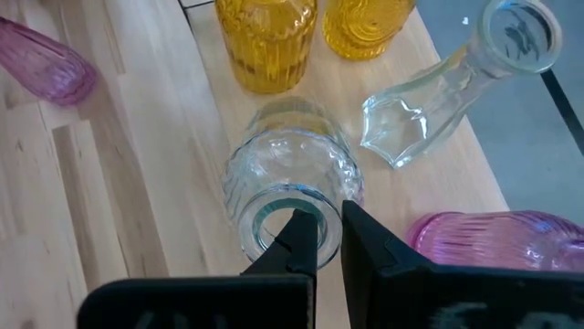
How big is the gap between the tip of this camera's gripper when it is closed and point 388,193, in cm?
13.5

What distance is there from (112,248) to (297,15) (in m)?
0.330

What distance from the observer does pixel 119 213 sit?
34.6 cm

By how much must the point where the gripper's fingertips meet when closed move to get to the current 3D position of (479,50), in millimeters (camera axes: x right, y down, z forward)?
(66, -66, 13)

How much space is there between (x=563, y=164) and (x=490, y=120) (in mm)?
386

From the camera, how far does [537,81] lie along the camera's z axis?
1.419 m

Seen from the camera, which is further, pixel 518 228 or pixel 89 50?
pixel 89 50

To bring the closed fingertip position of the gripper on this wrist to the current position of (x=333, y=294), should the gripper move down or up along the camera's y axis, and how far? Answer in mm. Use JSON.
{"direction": "down", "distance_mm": 76}

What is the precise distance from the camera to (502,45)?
0.119 m

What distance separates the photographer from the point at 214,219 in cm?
35.5

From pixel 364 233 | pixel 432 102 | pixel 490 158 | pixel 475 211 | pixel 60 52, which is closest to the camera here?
pixel 364 233

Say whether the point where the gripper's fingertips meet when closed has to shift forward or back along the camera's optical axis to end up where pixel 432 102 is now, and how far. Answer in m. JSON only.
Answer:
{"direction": "forward", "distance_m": 0.060}

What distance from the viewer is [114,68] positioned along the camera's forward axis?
38.0 cm

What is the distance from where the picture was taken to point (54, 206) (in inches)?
13.43

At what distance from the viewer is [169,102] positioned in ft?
1.241

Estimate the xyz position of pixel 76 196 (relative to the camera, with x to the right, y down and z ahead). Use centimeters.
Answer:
(-26.3, 3.8, 34.5)

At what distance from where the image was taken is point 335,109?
0.789 ft

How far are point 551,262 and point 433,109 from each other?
0.301 feet

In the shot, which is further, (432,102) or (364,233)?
(432,102)

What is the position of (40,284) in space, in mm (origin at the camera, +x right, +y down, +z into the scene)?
(-286, 133, 324)

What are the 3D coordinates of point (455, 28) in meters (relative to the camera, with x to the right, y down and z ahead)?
(0.774, -0.667, 1.433)

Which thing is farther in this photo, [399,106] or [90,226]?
[90,226]

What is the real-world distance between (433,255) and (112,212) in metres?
0.345

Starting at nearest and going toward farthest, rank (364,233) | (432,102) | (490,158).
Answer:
(364,233), (432,102), (490,158)

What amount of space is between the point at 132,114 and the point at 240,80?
219 mm

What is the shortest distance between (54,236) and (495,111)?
1.617m

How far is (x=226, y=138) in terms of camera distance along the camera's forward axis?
0.749 feet
